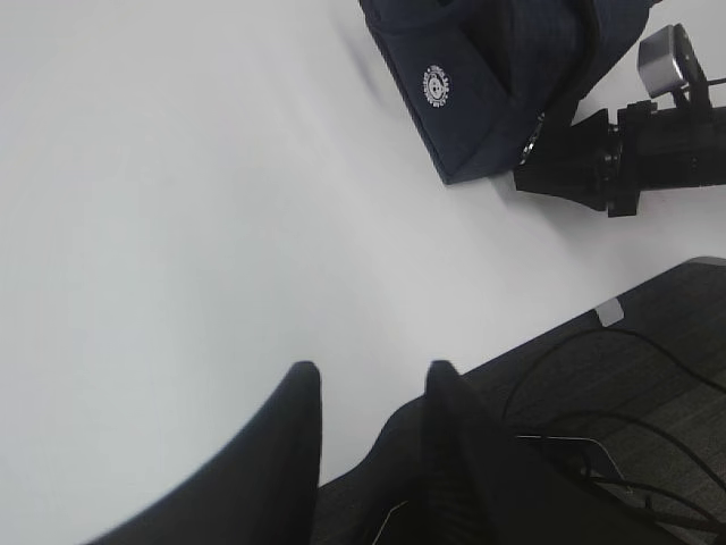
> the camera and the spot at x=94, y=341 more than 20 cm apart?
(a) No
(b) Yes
(b) Yes
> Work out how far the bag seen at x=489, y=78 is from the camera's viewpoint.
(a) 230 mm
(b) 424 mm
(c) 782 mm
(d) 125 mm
(b) 424 mm
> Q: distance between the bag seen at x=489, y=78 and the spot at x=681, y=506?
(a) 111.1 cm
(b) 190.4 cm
(a) 111.1 cm
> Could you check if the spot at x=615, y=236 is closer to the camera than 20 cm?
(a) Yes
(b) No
(b) No
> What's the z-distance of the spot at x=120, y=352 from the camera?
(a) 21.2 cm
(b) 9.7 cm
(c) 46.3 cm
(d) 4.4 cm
(c) 46.3 cm
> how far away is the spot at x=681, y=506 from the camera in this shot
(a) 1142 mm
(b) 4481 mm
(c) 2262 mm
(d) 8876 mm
(a) 1142 mm
